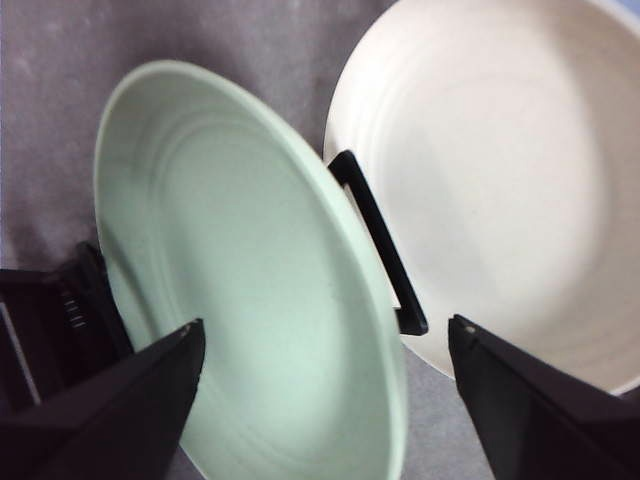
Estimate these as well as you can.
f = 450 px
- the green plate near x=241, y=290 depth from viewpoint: 20.9 centimetres
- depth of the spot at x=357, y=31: 34.3 centimetres
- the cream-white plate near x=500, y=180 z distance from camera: 22.4 centimetres
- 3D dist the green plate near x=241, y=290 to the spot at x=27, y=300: 11.5 centimetres
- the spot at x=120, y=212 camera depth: 23.9 centimetres
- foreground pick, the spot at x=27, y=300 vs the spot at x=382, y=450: the spot at x=382, y=450
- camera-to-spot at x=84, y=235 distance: 28.2 centimetres
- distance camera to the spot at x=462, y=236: 25.1 centimetres
